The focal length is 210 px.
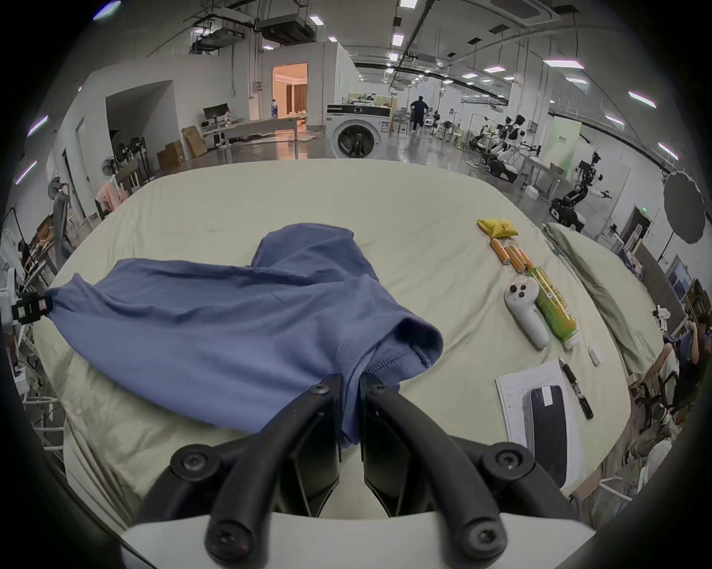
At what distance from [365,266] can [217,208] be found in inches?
18.90

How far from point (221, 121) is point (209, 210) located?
6139mm

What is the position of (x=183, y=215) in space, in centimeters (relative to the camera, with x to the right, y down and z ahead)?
(-50.9, -20.6, 46.3)

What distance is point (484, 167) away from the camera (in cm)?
388.9

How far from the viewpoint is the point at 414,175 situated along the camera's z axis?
741 millimetres

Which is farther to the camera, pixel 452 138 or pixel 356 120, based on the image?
pixel 452 138

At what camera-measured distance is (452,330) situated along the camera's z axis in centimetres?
27.8

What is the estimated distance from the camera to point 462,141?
595.8 centimetres

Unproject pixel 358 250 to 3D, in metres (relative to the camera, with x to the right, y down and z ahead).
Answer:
(0.003, -0.054, 0.329)

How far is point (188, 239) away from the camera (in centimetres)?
38.6

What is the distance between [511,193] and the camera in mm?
2872

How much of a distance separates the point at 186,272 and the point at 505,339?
1.625 ft

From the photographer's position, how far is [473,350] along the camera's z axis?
25.6 cm

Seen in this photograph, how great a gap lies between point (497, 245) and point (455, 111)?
8.287m

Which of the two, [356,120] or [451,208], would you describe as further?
[356,120]

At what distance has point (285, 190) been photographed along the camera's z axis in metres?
0.561

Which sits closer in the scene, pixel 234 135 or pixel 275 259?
pixel 275 259
